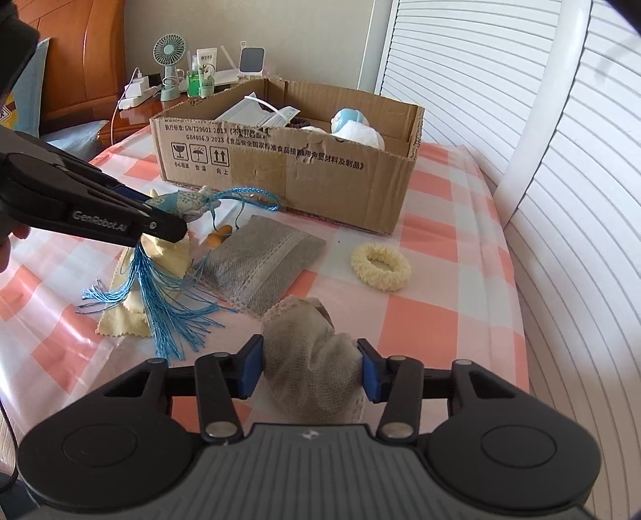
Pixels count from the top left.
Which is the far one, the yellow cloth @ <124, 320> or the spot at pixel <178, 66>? I think the spot at pixel <178, 66>.
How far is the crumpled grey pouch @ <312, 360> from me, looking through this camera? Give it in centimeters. Around 13.1 cm.
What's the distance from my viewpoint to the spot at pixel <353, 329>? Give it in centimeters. Estimated at 19.3 cm.
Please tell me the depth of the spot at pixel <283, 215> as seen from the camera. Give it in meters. 0.267 m, roughly.
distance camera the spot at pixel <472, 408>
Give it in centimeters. 6.4 cm from the camera.
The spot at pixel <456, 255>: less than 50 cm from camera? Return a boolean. true
